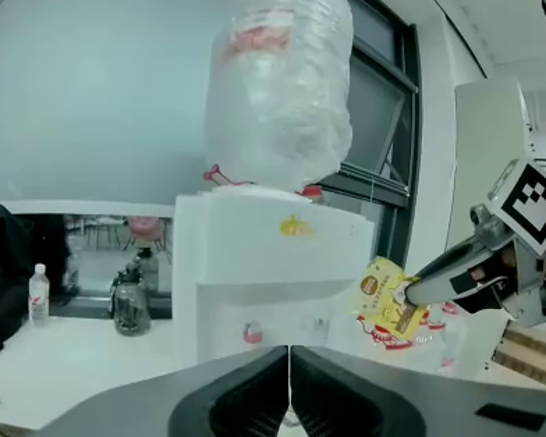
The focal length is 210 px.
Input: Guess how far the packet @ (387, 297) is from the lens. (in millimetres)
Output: Maybe 218 millimetres.
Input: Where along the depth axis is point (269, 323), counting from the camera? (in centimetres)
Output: Around 30 centimetres.
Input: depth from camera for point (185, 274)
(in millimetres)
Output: Its depth is about 228 millimetres.
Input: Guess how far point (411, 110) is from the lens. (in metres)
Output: Point (411, 110) sits about 1.34 metres away.
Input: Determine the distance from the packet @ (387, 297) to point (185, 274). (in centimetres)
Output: They're about 24 centimetres apart.
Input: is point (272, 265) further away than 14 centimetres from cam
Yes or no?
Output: Yes.
